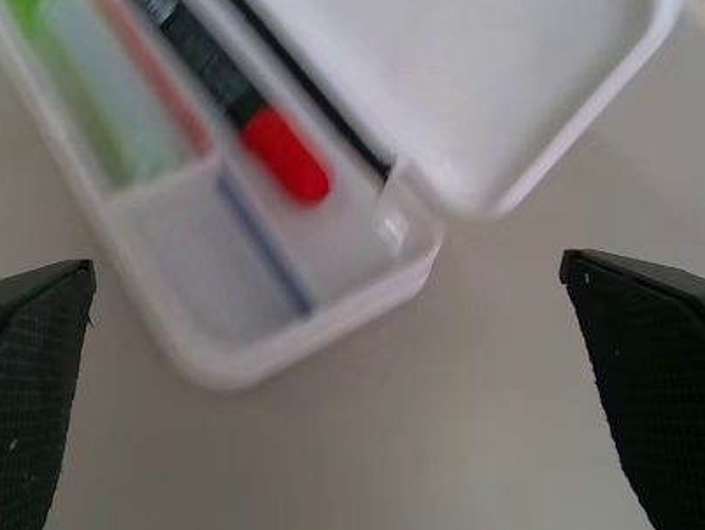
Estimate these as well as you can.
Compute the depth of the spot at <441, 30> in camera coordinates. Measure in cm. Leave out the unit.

20.5

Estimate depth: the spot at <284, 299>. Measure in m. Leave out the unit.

0.210

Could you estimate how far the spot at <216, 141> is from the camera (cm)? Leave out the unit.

22.9

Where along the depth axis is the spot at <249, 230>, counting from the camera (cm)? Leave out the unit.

21.9

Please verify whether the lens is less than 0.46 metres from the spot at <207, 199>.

Yes.

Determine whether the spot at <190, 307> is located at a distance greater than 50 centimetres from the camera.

No.

